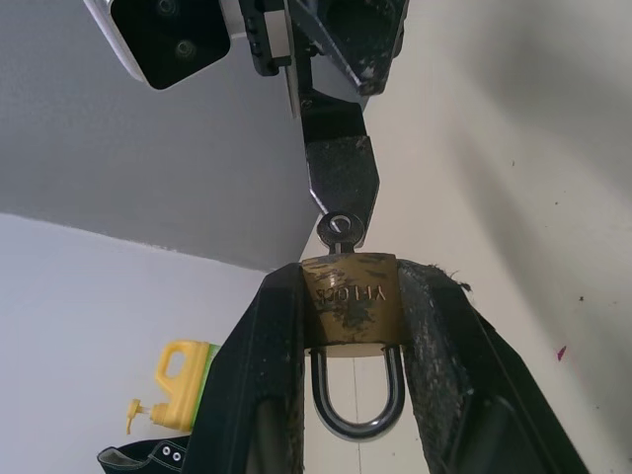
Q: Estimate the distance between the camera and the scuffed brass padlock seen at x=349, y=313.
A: 0.086 m
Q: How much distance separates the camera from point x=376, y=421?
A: 0.084 m
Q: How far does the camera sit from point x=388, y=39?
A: 0.075 m
